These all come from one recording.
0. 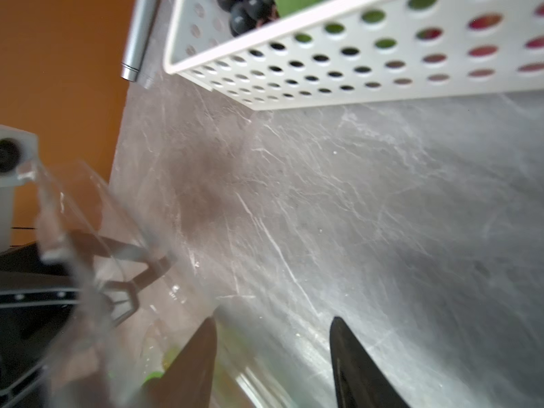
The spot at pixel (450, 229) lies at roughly 0.117 m from the camera.
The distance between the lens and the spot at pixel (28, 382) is 0.115 m.
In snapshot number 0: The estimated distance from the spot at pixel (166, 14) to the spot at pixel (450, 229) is 0.534 m.
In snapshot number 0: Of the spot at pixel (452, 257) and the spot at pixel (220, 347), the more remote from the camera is the spot at pixel (220, 347).
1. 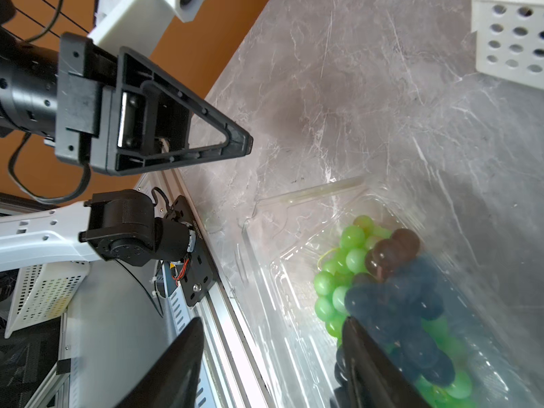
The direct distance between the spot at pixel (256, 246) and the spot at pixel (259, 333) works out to 0.101 m.
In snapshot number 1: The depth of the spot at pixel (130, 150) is 0.132 m.
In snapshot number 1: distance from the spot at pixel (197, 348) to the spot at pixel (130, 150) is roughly 0.106 m
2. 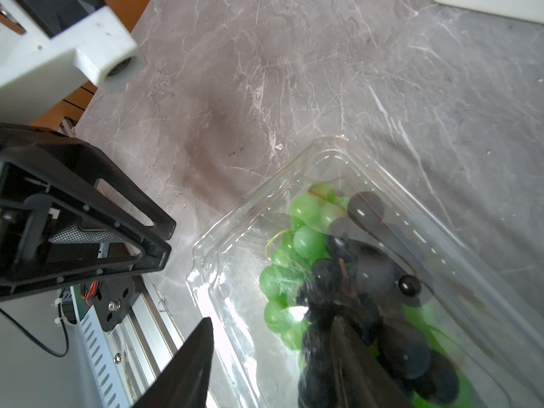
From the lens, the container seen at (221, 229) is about 0.235 m away.
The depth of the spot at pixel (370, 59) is 0.200 m.
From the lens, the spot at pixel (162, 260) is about 0.133 m away.
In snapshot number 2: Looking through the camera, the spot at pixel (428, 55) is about 0.180 m away.
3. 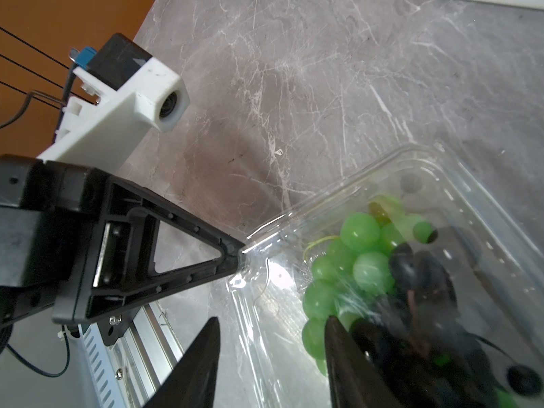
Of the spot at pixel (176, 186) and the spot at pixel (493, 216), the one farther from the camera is the spot at pixel (176, 186).
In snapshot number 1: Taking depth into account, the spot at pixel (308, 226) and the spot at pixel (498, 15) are 0.227 m apart.
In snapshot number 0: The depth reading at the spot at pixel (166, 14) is 0.415 m.
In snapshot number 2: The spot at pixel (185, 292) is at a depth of 0.239 m.
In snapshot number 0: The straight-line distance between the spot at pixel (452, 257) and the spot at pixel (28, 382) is 0.219 m.
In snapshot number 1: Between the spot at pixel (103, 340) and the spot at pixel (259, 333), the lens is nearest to the spot at pixel (259, 333).
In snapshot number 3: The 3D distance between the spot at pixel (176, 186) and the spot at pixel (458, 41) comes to 0.289 m.
